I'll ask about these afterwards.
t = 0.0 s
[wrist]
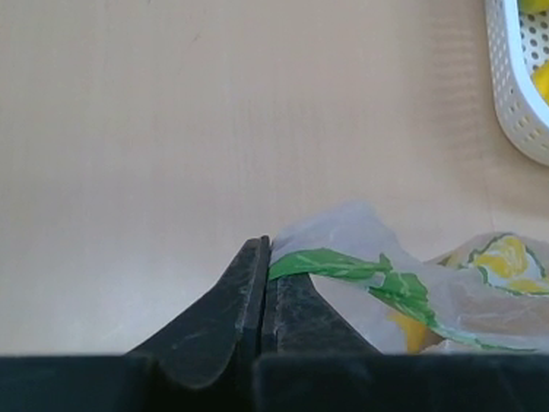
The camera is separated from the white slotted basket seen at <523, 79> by 35.2 cm.
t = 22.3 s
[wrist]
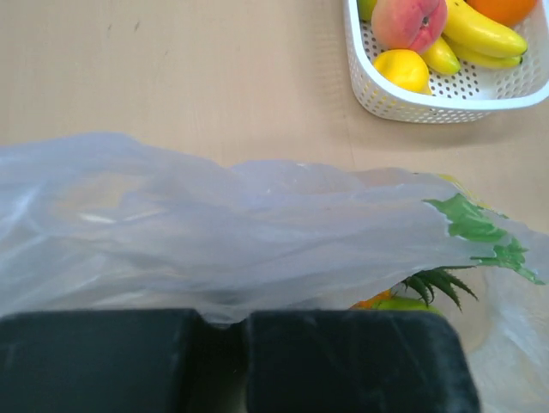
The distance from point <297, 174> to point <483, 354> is 29.2 cm.
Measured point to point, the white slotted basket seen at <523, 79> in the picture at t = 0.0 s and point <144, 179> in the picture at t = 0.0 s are 26.6 cm apart.
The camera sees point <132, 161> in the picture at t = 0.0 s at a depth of 41.7 cm.
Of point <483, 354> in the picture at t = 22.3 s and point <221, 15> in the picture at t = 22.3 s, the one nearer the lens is point <483, 354> in the picture at t = 22.3 s.
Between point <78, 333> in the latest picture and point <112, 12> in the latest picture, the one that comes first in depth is point <78, 333> in the latest picture.
